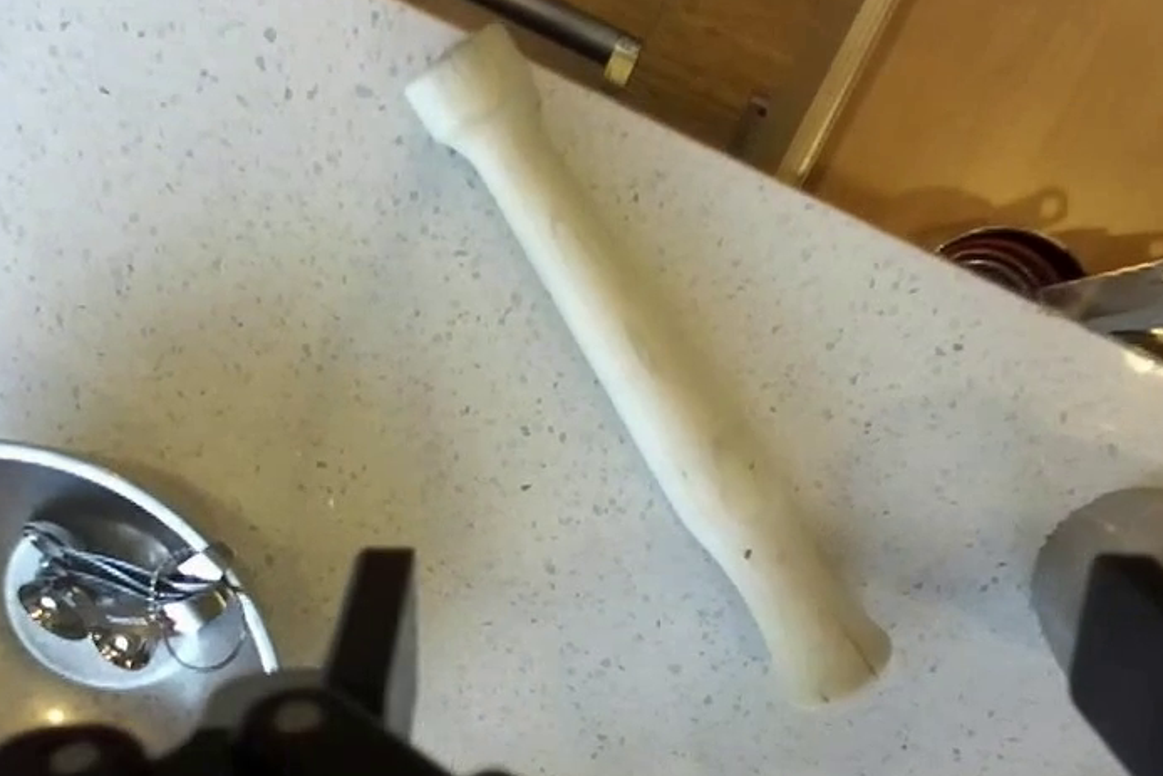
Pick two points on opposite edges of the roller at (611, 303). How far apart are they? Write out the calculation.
Physical span ≈ 27.8 cm
Endpoints: (449, 50), (858, 689)
Span in pixels = sqrt((858 - 449)^2 + (689 - 50)^2) = 759 px
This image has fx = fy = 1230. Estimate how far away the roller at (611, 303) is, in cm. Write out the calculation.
Distance = focal length * physical span / span in pixels = 1230 * 27.8 / 759 = 45.1 cm
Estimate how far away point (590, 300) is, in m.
0.44
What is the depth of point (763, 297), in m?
0.46
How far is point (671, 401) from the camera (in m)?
0.44
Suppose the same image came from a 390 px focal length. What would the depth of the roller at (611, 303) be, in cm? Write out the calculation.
Distance = focal length * physical span / span in pixels = 390 * 27.8 / 759 = 14.3 cm
